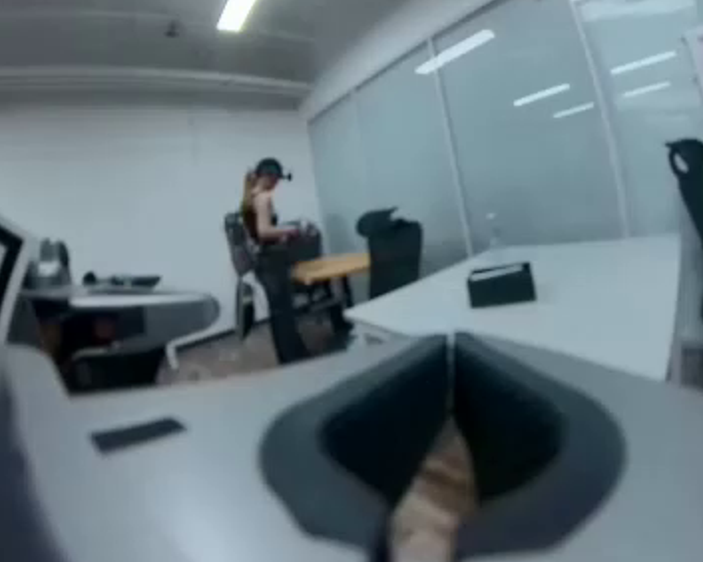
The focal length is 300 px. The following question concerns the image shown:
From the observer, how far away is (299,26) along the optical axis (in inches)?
112.62

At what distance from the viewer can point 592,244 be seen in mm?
1064

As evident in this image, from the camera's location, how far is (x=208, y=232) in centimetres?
343.4

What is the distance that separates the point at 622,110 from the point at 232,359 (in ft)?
11.505

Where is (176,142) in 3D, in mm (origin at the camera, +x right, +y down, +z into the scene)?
(-2108, -1421, 3193)

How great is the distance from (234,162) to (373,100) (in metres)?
1.911

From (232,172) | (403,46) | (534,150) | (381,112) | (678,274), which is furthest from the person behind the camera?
(232,172)

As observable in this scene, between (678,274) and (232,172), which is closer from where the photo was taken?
(678,274)

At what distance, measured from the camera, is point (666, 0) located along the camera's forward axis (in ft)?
1.510

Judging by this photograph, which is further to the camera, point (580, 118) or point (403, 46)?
point (403, 46)

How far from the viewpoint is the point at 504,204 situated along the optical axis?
1697 millimetres

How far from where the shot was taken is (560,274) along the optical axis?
0.875 m

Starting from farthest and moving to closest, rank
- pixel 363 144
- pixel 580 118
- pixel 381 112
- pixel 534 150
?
pixel 363 144 → pixel 381 112 → pixel 534 150 → pixel 580 118

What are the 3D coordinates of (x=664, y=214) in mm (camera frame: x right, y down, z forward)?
(1500, -223, 925)

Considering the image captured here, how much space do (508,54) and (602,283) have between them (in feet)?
5.160

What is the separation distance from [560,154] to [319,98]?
3018mm

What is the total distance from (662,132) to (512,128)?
88.5 cm

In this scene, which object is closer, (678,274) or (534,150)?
(678,274)

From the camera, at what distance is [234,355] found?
3007 millimetres

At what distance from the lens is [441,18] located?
161.8cm

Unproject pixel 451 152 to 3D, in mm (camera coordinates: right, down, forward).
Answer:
(690, -912, 1924)

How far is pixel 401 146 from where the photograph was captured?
7.693 feet

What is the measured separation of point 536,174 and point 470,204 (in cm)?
55.0
